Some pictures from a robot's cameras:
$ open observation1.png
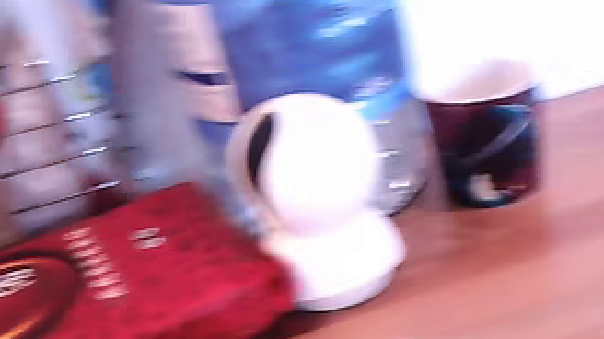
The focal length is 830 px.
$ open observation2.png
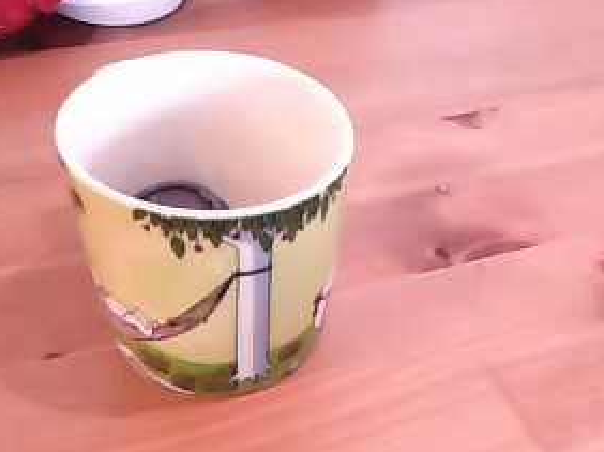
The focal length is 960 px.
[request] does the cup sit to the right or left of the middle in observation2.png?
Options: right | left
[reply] left
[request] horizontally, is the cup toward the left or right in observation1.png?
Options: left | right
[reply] right
